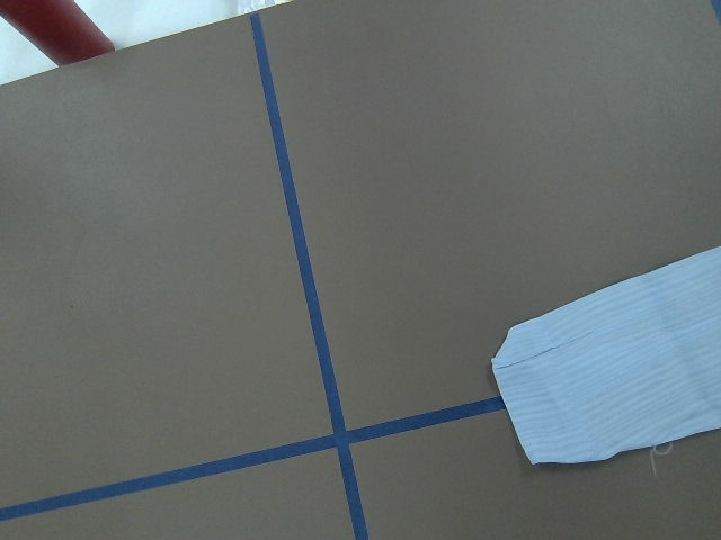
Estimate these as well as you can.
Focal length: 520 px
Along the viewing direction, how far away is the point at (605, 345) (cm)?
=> Depth: 40.5 cm.
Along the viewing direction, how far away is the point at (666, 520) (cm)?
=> Depth: 37.8 cm.
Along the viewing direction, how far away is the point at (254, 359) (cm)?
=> Depth: 43.7 cm.
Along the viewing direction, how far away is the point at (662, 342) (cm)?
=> Depth: 40.0 cm.
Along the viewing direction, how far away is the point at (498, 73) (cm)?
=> Depth: 46.5 cm.
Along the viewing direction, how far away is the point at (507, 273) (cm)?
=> Depth: 42.7 cm.
